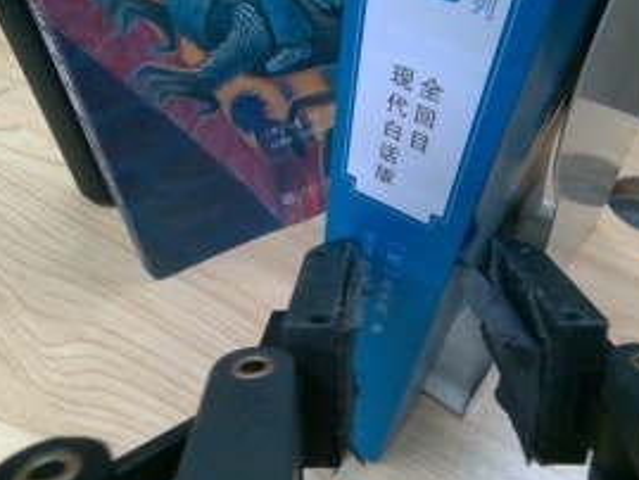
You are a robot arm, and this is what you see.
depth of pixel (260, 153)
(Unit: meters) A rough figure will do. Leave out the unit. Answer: 0.24
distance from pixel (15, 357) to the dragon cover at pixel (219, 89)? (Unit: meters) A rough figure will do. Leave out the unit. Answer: 0.14
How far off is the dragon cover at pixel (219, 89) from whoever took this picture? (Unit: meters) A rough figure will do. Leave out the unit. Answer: 0.21
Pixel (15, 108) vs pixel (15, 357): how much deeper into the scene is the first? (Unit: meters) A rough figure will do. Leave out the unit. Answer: 0.13
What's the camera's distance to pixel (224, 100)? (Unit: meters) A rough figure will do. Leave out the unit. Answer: 0.22
